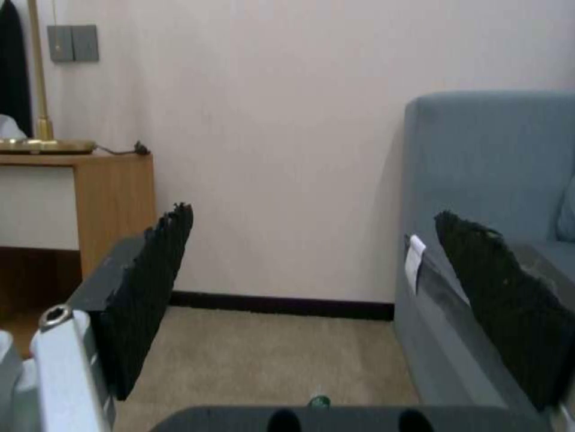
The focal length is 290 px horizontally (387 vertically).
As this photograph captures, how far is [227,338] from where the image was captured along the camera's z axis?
37.68 inches

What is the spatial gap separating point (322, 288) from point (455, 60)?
0.717 m

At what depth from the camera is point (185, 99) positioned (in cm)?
102.6

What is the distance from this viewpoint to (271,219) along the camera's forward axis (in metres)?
1.054

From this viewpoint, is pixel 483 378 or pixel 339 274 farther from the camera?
pixel 339 274

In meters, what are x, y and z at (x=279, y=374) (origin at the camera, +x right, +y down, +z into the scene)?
(-0.022, 0.329, 0.817)

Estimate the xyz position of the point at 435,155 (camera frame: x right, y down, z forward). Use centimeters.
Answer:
(41.2, -13.1, 81.0)

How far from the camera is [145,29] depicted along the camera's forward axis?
1009mm

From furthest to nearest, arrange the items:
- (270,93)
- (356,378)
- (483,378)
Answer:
1. (270,93)
2. (356,378)
3. (483,378)

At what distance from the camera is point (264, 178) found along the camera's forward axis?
1037mm

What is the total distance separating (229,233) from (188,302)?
0.850ft

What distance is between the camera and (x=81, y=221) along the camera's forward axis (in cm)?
68.1

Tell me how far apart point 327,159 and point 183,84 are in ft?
1.776

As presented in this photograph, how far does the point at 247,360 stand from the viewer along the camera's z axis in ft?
2.848

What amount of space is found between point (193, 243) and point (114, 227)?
332 millimetres

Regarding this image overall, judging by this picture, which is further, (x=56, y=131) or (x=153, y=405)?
(x=56, y=131)

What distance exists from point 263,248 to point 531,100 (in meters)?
0.858

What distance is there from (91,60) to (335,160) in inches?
35.70

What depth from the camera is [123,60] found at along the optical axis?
103.0 cm

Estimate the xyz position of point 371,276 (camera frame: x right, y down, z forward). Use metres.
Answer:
(0.303, 0.157, 1.050)

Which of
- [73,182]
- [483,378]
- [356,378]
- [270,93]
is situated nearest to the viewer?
[483,378]

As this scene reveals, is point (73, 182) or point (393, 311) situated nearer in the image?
point (73, 182)

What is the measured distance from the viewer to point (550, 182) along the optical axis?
2.515 feet
